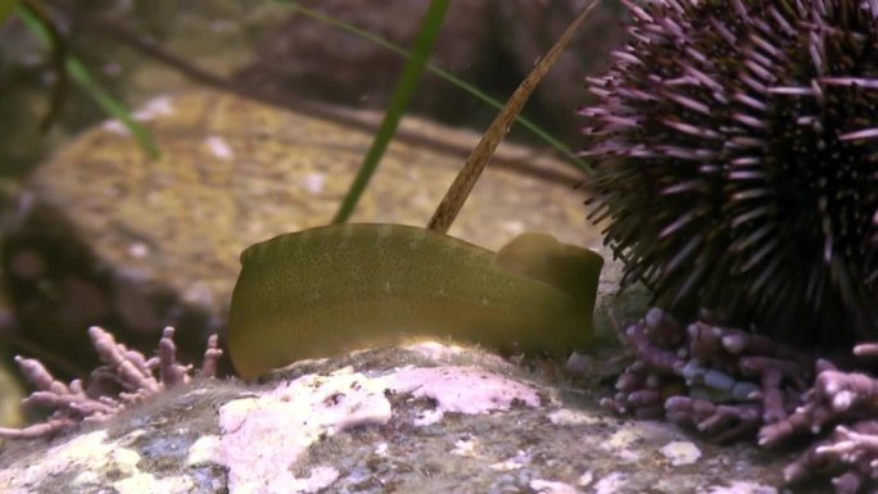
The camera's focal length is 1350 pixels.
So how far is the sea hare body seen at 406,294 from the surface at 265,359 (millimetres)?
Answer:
29 mm
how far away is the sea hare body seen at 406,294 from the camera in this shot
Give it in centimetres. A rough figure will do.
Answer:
24 cm
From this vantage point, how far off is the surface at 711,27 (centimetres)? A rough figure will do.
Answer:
22 cm
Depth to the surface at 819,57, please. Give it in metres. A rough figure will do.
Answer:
0.21 m
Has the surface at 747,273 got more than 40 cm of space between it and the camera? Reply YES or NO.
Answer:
NO
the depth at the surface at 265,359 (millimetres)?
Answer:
247 mm
